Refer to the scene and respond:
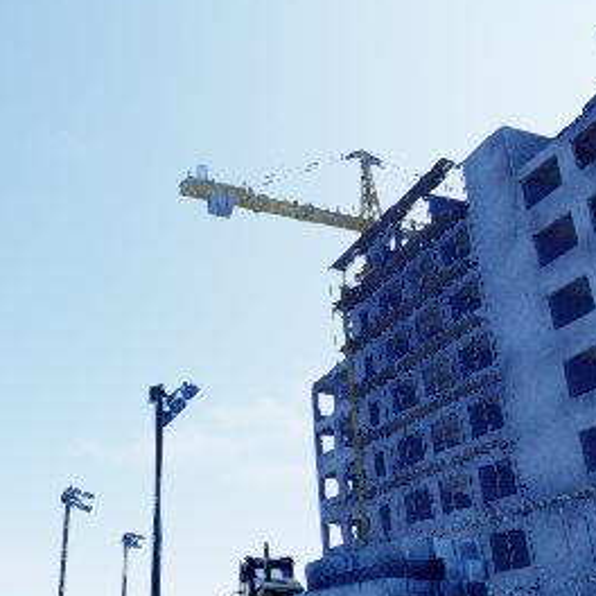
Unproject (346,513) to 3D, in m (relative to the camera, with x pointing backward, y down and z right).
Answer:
(-58.57, 17.65, 3.59)

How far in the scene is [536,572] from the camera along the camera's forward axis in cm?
4017

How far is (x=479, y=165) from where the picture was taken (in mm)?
50880

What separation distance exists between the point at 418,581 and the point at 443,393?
122ft

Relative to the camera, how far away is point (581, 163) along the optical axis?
4681 cm

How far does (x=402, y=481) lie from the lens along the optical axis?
169 ft

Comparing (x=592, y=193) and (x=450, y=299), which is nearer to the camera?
(x=592, y=193)

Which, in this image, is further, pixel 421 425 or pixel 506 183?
pixel 421 425

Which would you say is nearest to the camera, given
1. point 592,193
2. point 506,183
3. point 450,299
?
point 592,193

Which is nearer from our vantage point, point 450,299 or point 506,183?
point 506,183

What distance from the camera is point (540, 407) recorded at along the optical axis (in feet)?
139

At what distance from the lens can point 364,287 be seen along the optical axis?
59.6 m

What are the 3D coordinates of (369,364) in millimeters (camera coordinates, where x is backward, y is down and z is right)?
(-58917, 5575, 5322)

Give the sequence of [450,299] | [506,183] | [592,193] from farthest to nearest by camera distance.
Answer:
[450,299] → [506,183] → [592,193]

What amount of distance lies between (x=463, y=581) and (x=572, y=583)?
91.5ft

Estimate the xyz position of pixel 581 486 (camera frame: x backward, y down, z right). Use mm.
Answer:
(-38931, 9900, 14306)

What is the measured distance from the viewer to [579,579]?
38043 mm

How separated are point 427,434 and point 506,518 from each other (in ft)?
30.6

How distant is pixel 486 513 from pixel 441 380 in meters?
13.5

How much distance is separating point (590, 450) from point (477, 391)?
822cm

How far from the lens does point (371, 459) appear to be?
56.7 m

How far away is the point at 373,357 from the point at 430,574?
45047 millimetres

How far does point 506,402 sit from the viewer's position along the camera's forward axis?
44.7 m
